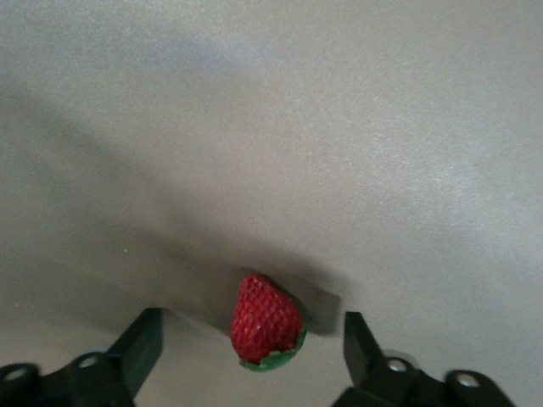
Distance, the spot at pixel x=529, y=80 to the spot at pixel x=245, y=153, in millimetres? It comes to 116 millimetres.
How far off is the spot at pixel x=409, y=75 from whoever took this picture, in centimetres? 12.5 centimetres or so.
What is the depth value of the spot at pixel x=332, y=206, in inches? It's 5.4 inches away.
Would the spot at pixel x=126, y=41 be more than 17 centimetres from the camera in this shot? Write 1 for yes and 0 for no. 0
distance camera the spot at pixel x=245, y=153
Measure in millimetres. About 129 millimetres from the camera.
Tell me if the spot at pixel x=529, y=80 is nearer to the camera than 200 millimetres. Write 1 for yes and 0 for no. 1
